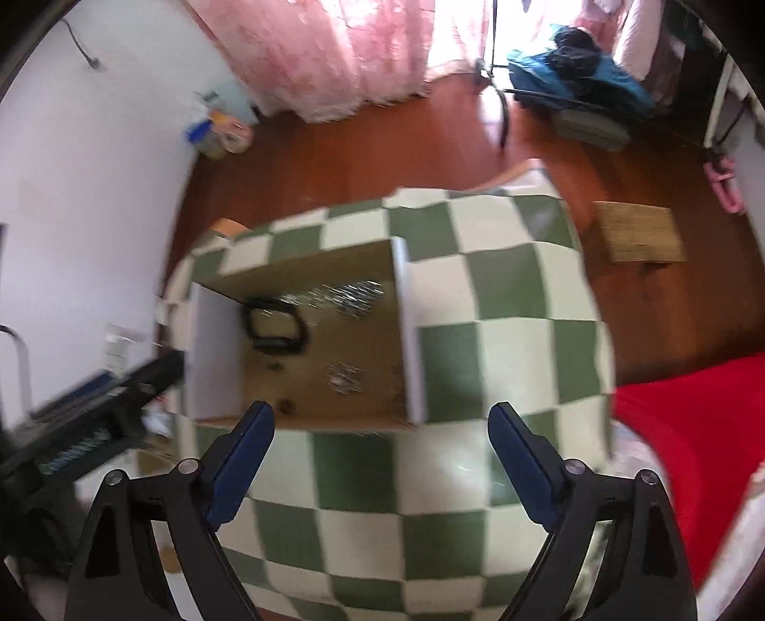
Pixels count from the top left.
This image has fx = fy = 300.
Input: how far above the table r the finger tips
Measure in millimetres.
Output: 108 millimeters
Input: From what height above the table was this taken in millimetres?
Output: 239 millimeters
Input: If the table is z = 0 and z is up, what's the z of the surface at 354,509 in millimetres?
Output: 0 millimeters
